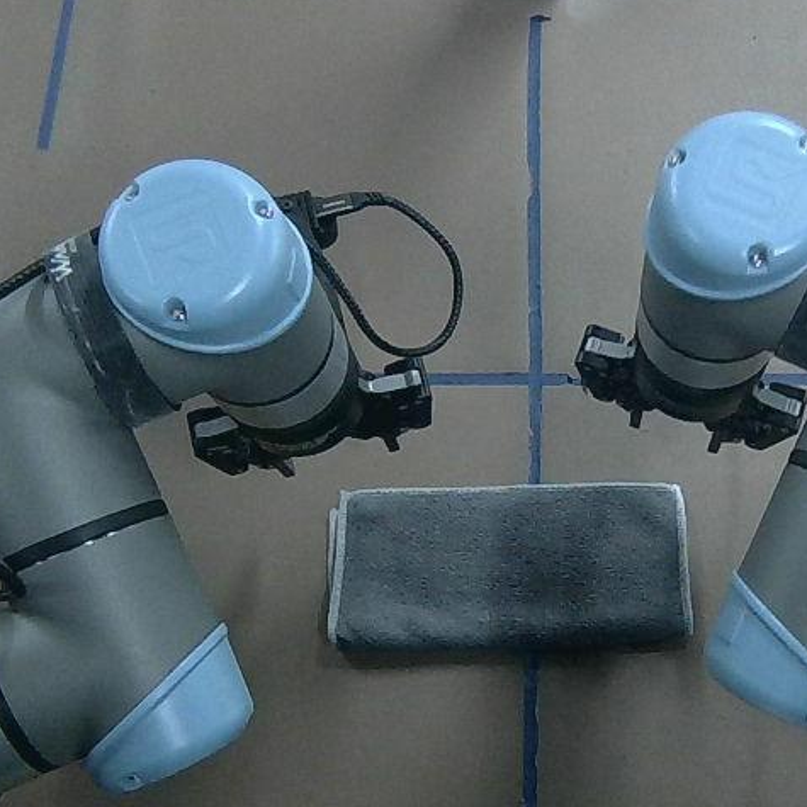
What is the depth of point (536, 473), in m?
0.866
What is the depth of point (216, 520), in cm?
85.7
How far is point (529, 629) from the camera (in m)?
0.815
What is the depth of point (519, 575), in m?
0.832
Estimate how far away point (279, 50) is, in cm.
100.5
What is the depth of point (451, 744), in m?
0.799
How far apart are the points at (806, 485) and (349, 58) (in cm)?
68.1
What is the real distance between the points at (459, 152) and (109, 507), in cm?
57.5
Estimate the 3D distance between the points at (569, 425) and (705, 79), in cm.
33.9
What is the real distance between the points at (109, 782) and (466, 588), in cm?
35.8
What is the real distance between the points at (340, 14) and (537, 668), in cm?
60.1
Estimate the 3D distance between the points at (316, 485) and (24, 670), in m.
0.393
